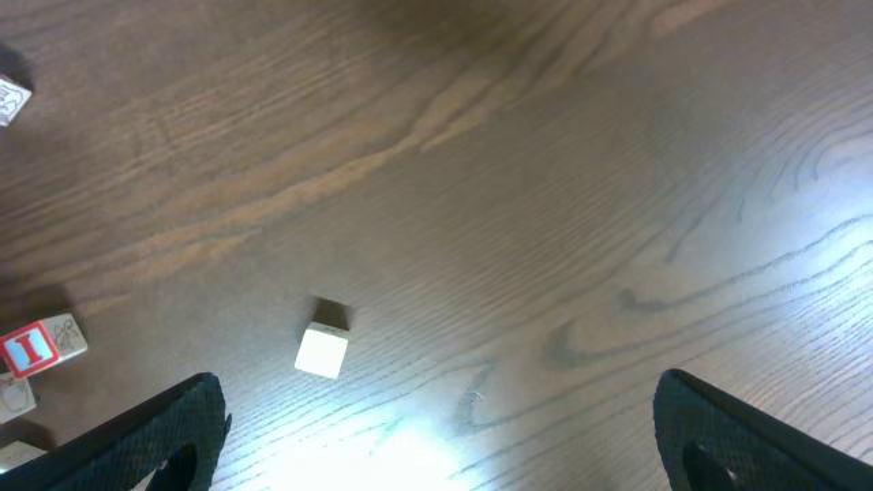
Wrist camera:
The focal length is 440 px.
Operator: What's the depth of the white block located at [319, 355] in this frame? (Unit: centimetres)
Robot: 31.4 cm from the camera.
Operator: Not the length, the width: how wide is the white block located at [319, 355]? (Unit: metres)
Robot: 0.030 m
